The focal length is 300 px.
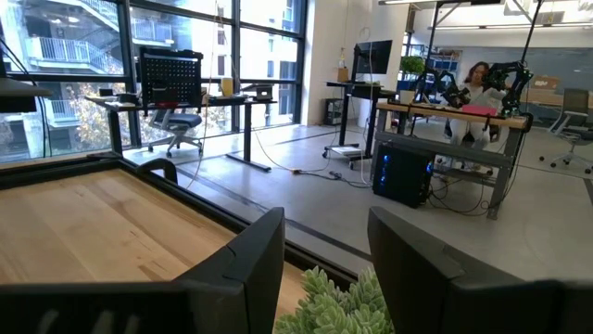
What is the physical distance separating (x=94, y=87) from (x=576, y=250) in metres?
4.487

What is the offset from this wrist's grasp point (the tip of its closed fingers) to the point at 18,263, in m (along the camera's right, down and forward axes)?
(-0.357, 0.099, 0.256)

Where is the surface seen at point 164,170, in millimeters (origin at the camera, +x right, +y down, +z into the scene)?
(-304, 5, 670)

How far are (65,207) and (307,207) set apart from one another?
2.110m

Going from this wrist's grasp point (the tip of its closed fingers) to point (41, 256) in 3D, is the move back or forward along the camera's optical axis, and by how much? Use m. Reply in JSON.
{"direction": "forward", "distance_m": 0.273}

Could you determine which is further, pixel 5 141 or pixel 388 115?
pixel 388 115

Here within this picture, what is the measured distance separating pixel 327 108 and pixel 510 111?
10.726 feet

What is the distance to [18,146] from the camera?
2.706 metres

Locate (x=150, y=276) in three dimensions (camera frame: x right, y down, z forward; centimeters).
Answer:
(-18.2, 13.1, 36.3)

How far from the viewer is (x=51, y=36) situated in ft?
9.129

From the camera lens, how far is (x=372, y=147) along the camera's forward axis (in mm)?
4134

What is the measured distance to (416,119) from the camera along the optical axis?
3447mm

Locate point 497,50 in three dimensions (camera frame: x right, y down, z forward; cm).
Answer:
(273.7, -163.8, 415.2)

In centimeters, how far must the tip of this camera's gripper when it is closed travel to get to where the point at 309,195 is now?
270.0

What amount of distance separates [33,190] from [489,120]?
10.005ft

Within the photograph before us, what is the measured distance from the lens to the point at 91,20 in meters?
2.944

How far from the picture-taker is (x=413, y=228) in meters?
0.085

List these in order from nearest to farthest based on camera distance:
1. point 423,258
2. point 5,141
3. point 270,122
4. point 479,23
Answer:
point 423,258, point 5,141, point 479,23, point 270,122

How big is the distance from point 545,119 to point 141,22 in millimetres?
5620

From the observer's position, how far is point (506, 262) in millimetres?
2015

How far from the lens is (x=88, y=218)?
0.481 meters

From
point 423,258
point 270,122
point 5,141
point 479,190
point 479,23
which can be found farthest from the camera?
point 270,122

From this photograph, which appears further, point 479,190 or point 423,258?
point 479,190

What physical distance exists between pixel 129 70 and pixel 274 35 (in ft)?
7.827

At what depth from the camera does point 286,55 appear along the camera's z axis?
5064 mm

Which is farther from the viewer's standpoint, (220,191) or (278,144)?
(278,144)

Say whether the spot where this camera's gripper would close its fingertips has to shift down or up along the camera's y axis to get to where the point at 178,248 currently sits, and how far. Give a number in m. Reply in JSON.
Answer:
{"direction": "down", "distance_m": 0.095}
